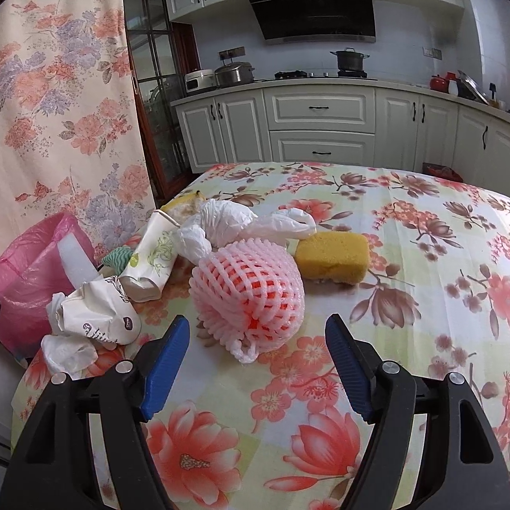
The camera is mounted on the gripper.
Width of the yellow sponge @ column 328, row 255 please. (in millimetres) Answer in a sentence.
The yellow sponge @ column 328, row 255 has a width of 66 mm.
